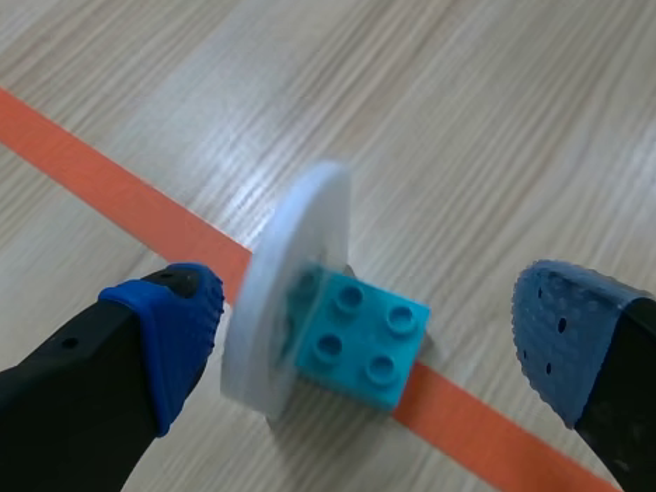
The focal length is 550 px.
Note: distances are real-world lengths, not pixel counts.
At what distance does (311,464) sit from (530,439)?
0.228 feet

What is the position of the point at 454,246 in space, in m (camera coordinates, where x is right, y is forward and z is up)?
(0.045, 0.198, 0.000)

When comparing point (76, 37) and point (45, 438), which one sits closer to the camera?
point (45, 438)

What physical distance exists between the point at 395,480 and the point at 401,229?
0.283ft

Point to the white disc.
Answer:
(292, 267)

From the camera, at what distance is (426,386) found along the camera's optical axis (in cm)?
18.0

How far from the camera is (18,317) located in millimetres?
209

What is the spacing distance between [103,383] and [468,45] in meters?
0.202

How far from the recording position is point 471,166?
210mm

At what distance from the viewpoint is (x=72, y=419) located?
0.269 ft

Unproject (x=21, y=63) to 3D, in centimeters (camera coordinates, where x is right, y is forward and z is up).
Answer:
(-14.5, 26.0, 8.6)

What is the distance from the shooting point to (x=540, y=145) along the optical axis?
0.689 feet

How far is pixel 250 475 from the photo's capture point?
176 mm

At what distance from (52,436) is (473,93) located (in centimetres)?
19.6

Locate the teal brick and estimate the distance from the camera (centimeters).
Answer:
(363, 338), 16.9 centimeters

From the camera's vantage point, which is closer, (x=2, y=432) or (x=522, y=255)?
(x=2, y=432)

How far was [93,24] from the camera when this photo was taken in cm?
26.4

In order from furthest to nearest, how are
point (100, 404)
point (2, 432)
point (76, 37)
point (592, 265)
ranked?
point (76, 37)
point (592, 265)
point (100, 404)
point (2, 432)

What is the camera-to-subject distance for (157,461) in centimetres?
18.1
